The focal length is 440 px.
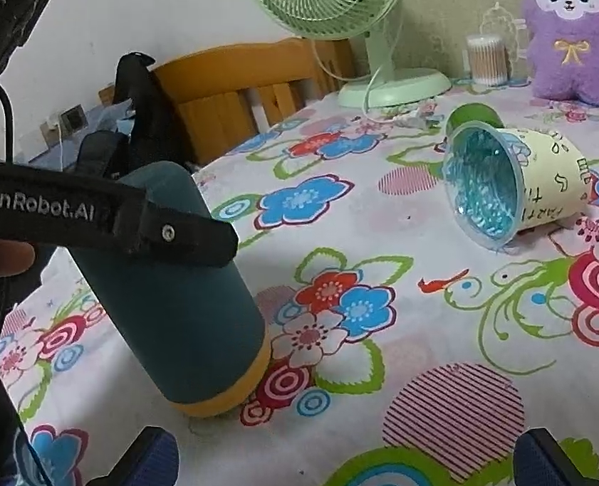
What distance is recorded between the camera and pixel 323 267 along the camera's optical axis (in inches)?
11.21

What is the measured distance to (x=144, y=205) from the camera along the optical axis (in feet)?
0.377

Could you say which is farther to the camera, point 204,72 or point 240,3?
point 204,72

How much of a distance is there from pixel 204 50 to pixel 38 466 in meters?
0.965

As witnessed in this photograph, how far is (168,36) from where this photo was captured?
1018mm

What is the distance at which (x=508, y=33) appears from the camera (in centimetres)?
55.2

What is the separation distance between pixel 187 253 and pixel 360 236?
0.547 feet

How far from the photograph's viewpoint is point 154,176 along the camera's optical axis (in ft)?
0.548

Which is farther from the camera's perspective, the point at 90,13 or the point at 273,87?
the point at 90,13

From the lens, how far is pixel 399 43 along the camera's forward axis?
686mm

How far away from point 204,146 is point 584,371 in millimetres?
1096

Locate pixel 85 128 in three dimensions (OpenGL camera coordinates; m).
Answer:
(-0.728, 0.411, -1.340)

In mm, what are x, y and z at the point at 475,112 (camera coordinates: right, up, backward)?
(142, 113, -334)

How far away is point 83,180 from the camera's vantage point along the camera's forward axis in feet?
0.337

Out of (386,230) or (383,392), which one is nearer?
(383,392)

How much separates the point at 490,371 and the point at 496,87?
0.513 meters

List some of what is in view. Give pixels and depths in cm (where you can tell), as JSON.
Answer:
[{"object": "flowered tablecloth", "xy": [562, 431]}, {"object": "cup", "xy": [184, 296], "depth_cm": 16.5}]

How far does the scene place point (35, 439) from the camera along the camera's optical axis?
8.68 inches
